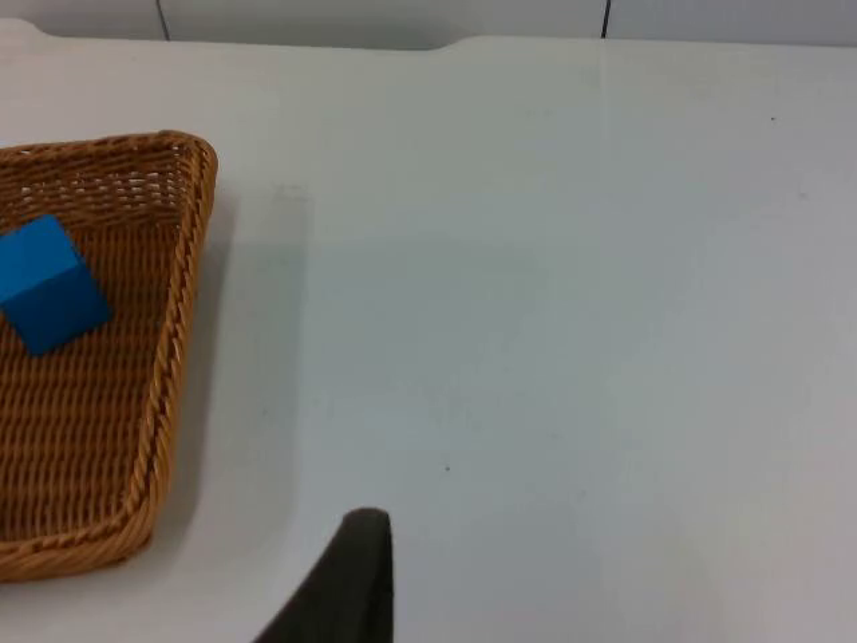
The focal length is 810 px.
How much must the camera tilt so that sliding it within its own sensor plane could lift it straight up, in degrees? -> roughly 48 deg
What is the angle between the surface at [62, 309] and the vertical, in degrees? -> roughly 2 deg
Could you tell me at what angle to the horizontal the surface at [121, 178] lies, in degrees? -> roughly 72 deg
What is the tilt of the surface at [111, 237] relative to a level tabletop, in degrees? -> roughly 1 deg
